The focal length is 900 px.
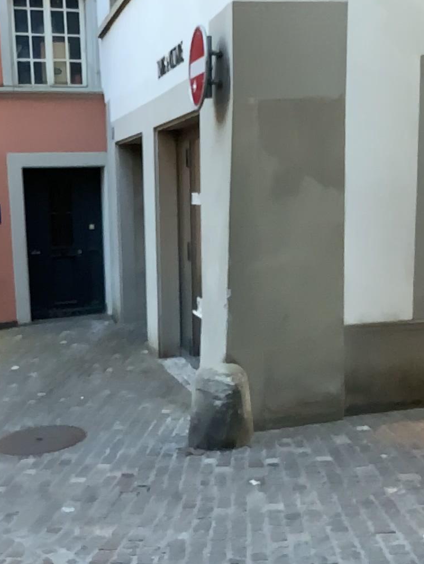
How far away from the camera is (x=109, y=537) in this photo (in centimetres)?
450

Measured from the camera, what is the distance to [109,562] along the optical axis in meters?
4.16

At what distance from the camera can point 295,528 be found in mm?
4517

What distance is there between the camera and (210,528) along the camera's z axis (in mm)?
4573
